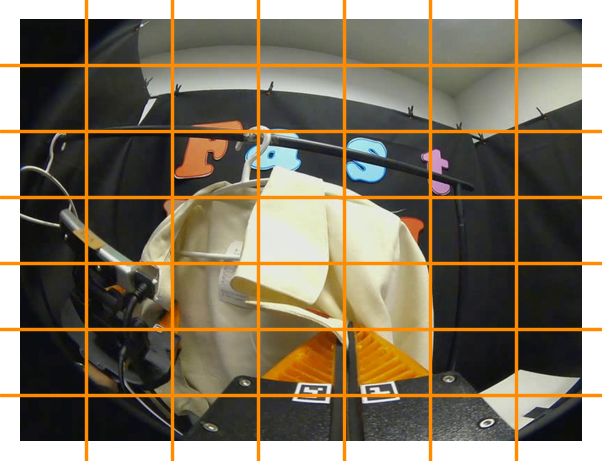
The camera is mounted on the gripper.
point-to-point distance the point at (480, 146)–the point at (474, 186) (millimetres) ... 460
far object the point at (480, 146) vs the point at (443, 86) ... point at (443, 86)
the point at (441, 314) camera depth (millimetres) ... 801
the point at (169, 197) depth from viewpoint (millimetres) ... 827
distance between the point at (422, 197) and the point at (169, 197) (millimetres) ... 1172
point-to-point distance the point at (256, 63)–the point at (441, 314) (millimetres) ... 2550
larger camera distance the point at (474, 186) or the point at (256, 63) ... point at (256, 63)
